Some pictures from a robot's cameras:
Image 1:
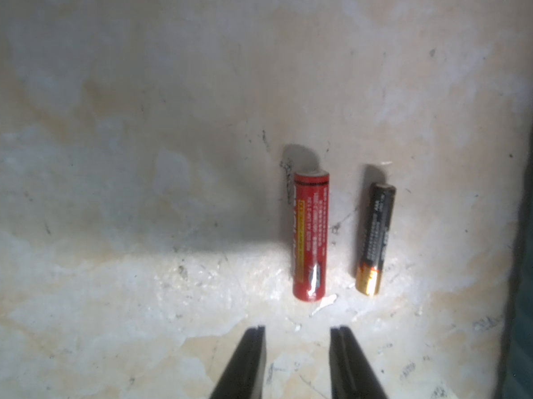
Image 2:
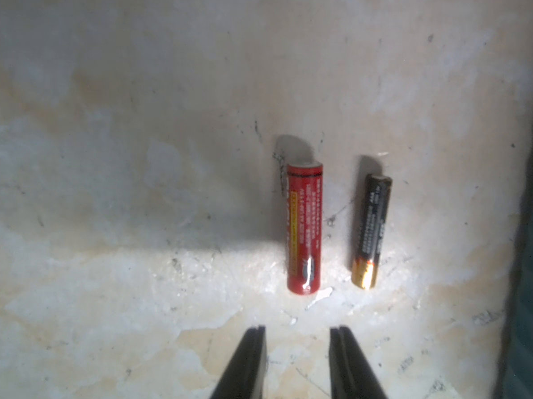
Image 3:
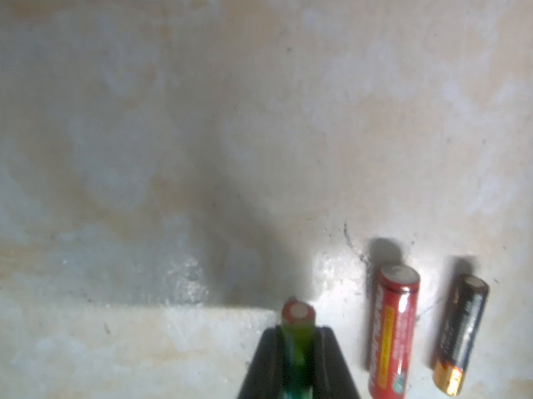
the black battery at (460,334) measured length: 4 centimetres
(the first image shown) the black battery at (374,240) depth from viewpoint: 12 centimetres
